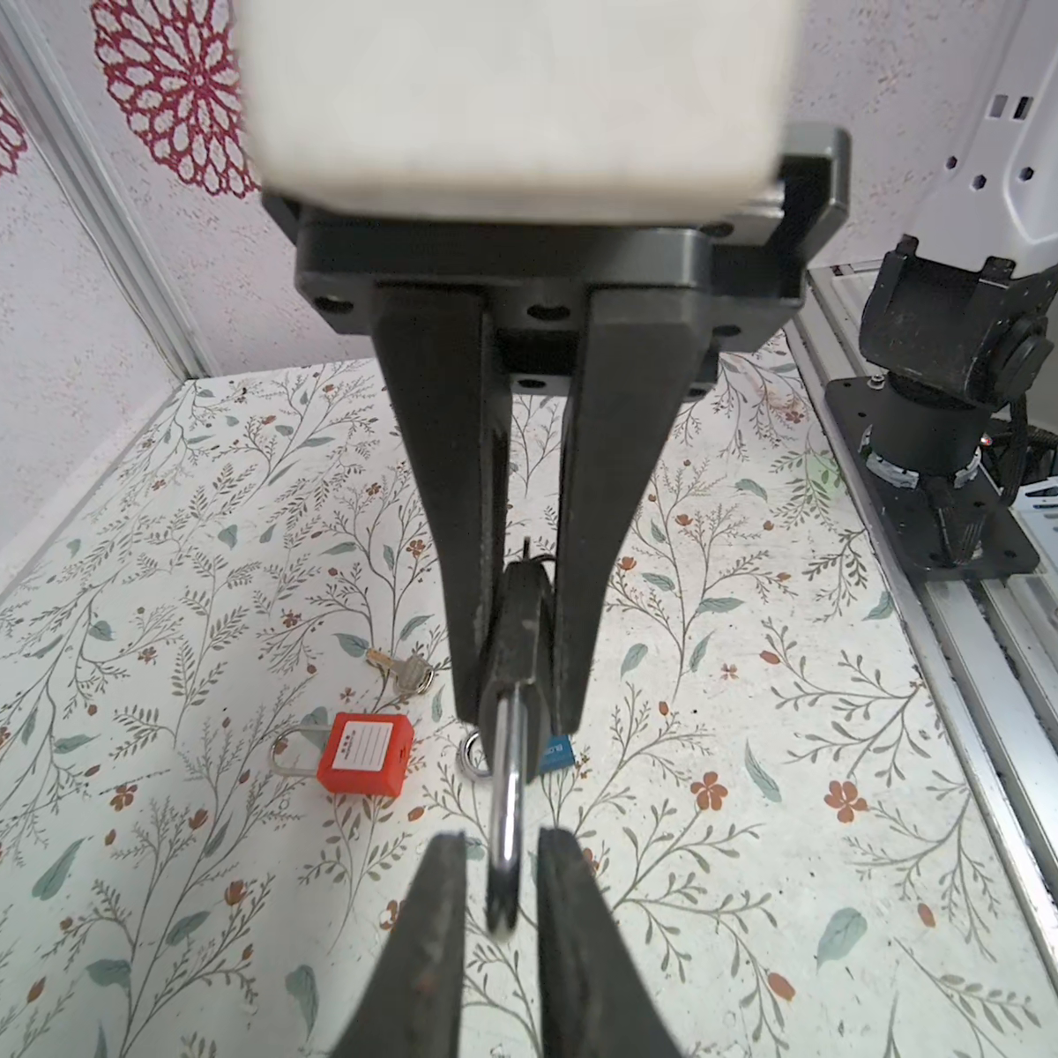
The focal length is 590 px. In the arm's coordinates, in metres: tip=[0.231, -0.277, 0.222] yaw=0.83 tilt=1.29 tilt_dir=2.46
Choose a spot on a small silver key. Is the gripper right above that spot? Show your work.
Small silver key: pixel (413, 674)
Spot straight below the gripper: (495, 865)
Offset right in the image ≈ -0.098 m
Offset up in the image ≈ 0.189 m
Image right, in the arm's axes = (cos(yaw), sin(yaw)) = (cos(0.83), sin(0.83)) = (0.675, 0.738)
Image up, in the arm's axes = (-sin(yaw), cos(yaw)) = (-0.738, 0.675)
Move = offset right · image right + offset up · image up = -0.098 · (0.675, 0.738) + 0.189 · (-0.738, 0.675) = (-0.206, 0.055) m
Target = tip + move = (0.231, -0.277) + (-0.206, 0.055) = (0.025, -0.222) m
Distance to move = √((-0.206)² + 0.055²) = 0.213 m
Lined up (within 0.02 m)? 0.213 ≥ 0.02, so no
